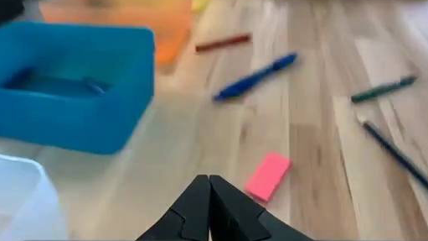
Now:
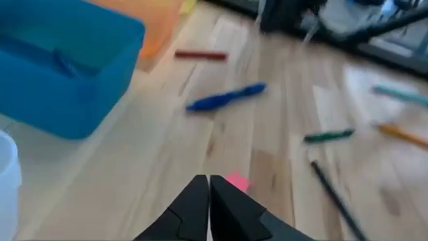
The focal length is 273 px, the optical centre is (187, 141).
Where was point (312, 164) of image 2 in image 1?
[365, 125]
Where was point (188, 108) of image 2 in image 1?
[215, 99]
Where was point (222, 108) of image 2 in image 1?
[250, 90]
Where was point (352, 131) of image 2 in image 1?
[414, 77]
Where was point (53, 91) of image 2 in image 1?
[77, 113]
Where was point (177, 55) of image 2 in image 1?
[197, 49]
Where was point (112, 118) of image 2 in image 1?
[142, 126]
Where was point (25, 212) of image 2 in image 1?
[76, 227]
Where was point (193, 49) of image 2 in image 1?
[213, 40]
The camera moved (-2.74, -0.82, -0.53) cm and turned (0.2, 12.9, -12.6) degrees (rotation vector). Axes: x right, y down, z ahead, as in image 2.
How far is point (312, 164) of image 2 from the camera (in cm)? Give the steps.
Match in image 1: (365, 125)
Lens distortion: small
Without the rotation = (365, 125) rotated by (-0.2, -12.9, 12.6) degrees = (287, 156)
Shift in x = 287 - 312 = -25 px
Pixels from centre = 287 - 187 = 100 px
Depth = (focal length * move right - pixels from centre * move ahead) / shift = (273 * (-2.74) - 100 * (-0.53)) / (-25) = (-748.02 - (-53)) / (-25) = -695.02 / (-25) = 27.8 cm
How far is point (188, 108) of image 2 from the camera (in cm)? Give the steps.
Match in image 1: (215, 99)
Lens distortion: small
Without the rotation = (215, 99) rotated by (-0.2, -12.9, 12.6) degrees = (162, 100)
Shift in x = 162 - 188 = -26 px
Pixels from centre = 162 - 187 = -25 px
Depth = (focal length * move right - pixels from centre * move ahead) / shift = (273 * (-2.74) - (-25) * (-0.53)) / (-26) = (-748.02 - 13.25) / (-26) = -761.27 / (-26) = 29.3 cm
